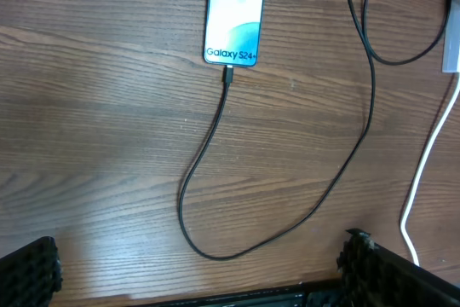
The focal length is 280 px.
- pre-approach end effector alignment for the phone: Right 2 inches, then up 3 inches.
